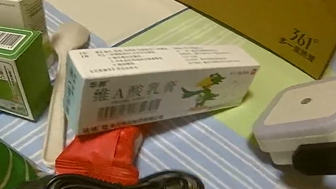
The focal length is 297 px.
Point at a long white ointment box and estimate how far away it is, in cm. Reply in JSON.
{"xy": [163, 84], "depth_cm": 15.6}
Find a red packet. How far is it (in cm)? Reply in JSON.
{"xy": [99, 155], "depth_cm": 15.7}
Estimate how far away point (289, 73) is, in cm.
24.1
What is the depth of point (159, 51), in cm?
16.2
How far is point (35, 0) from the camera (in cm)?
18.1
